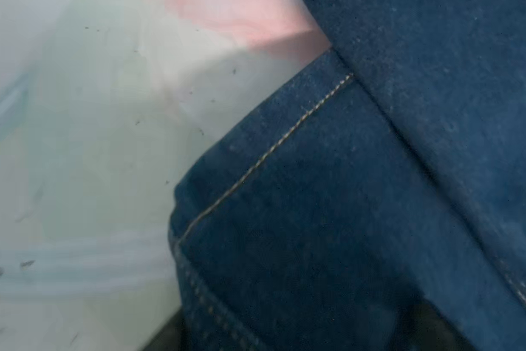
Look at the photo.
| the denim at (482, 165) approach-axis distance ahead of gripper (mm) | 23 |
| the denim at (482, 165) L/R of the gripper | right |
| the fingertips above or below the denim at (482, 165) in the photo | below |
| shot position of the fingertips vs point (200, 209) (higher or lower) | lower |
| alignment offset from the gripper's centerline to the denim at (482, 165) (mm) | right by 63 and up by 38 |
